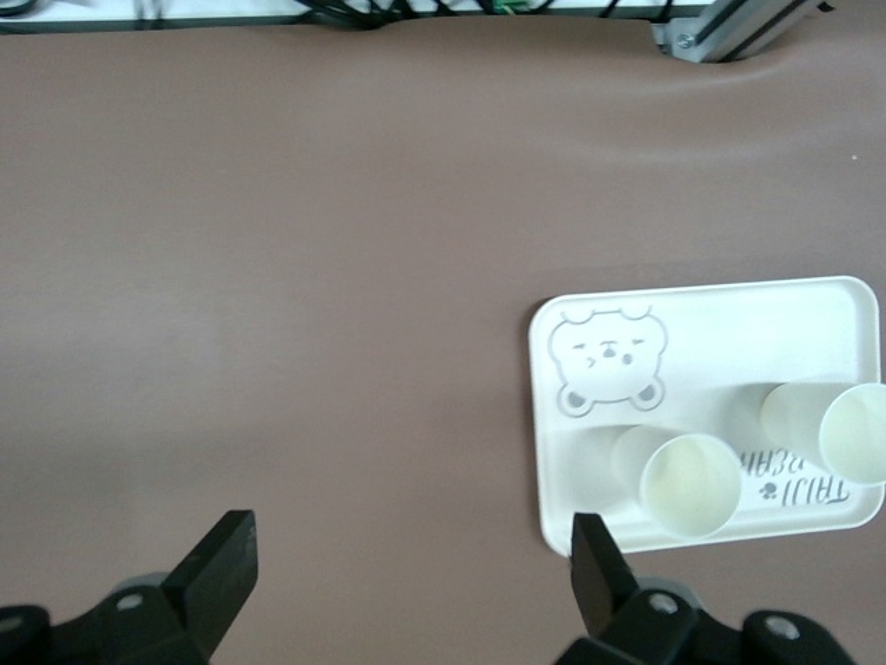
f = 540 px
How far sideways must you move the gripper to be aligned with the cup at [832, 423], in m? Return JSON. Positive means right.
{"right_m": 0.308}

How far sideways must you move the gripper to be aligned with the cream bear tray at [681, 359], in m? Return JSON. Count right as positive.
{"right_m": 0.212}

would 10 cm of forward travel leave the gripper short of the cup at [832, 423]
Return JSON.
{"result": true}

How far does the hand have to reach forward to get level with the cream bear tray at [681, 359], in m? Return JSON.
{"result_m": 0.299}

